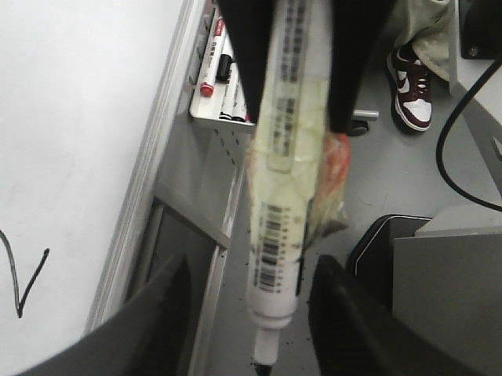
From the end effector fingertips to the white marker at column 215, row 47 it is forty-two centimetres.
